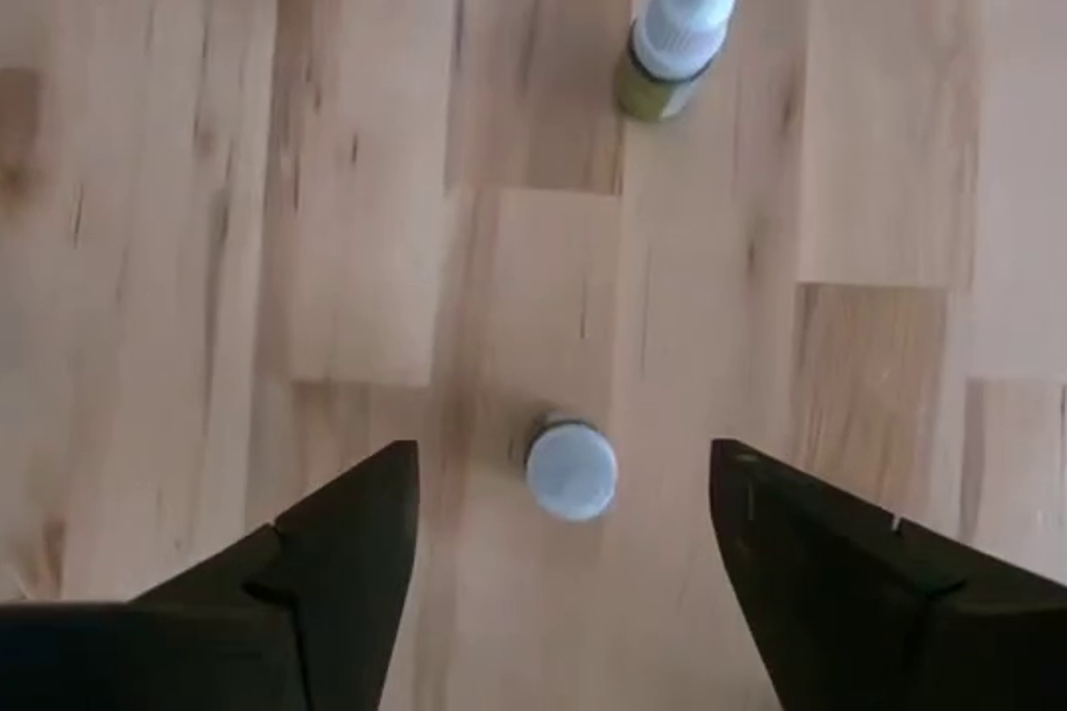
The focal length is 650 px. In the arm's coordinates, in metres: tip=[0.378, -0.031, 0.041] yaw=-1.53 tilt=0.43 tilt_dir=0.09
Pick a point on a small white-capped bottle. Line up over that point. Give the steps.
Small white-capped bottle: at (572, 469)
Spot straight below the gripper: (560, 456)
Error right in the image ≈ 0.002 m
Error up in the image ≈ -0.002 m
Image right, in the arm's axes = (cos(yaw), sin(yaw)) = (cos(-1.53), sin(-1.53)) = (0.041, -0.999)
Image up, in the arm's axes = (-sin(yaw), cos(yaw)) = (0.999, 0.041)
Move = error right × image right + error up × image up = 0.002 × (0.041, -0.999) + (-0.002) × (0.999, 0.041) = (-0.002, -0.002) m
New position = tip + move = (0.378, -0.031) + (-0.002, -0.002) = (0.376, -0.033) m
Length of the move = √((-0.002)² + (-0.002)²) = 0.003 m
Lined up already (within 0.02 m)? 0.003 < 0.02, so yes
